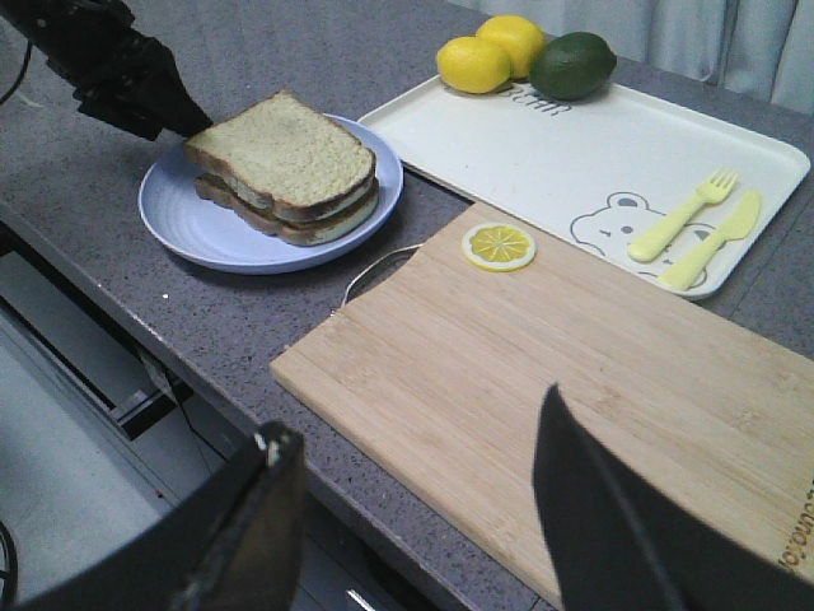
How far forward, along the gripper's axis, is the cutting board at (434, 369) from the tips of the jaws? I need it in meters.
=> 0.271 meters.
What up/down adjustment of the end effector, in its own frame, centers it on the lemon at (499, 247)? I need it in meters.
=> Down: 0.070 meters.
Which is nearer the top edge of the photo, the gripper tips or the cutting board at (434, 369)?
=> The cutting board at (434, 369).
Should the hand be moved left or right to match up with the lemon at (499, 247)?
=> Right.
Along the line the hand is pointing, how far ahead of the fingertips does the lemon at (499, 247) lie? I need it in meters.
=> 0.376 meters.
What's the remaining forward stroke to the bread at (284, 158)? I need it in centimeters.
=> 42.8 centimeters.
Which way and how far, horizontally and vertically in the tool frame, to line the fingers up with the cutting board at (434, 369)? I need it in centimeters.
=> Right: 1.6 centimeters / down: 12.3 centimeters.
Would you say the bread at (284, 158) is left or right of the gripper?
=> Left.
